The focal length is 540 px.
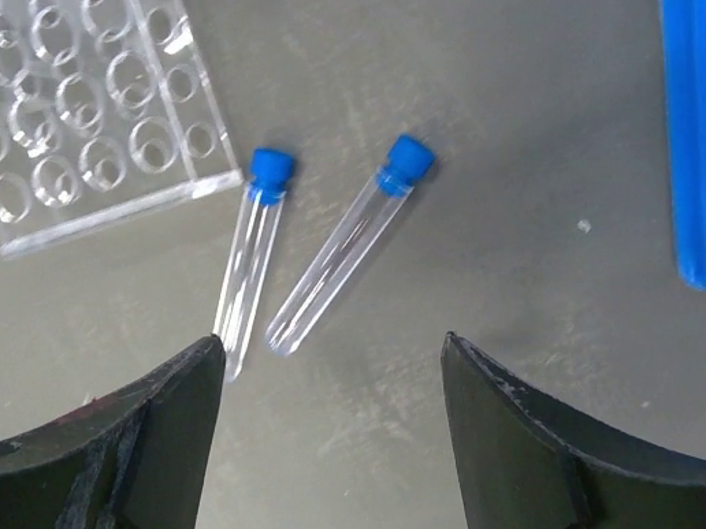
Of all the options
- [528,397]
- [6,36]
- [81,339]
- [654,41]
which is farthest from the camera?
[81,339]

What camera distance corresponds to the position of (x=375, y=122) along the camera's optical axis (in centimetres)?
17.0

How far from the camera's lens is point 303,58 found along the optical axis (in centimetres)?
16.9

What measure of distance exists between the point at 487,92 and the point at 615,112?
1.43 inches

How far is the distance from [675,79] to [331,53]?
0.097 m

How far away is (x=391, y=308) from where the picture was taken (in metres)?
0.185

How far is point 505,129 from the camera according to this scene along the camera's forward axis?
0.162 metres

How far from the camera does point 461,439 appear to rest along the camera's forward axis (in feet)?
0.400

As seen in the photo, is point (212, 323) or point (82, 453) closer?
point (82, 453)

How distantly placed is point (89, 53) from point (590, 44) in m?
0.155

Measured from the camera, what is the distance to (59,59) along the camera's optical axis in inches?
6.84

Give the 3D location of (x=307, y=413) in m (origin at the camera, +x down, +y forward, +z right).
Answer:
(0.057, 0.204, -0.018)

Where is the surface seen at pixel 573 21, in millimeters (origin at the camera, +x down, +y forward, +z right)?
(-68, 151, 62)

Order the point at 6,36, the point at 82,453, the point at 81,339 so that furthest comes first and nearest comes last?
the point at 81,339
the point at 6,36
the point at 82,453

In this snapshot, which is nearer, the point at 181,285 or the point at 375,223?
the point at 375,223

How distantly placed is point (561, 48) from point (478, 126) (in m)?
0.031

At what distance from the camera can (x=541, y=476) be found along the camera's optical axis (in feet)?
0.245

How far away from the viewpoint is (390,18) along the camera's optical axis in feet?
0.528

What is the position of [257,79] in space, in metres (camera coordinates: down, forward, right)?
(-0.060, 0.174, -0.031)

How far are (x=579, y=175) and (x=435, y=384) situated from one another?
84 millimetres

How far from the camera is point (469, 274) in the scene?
176 mm

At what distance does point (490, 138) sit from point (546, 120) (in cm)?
1.7

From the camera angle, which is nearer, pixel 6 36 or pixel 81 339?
pixel 6 36
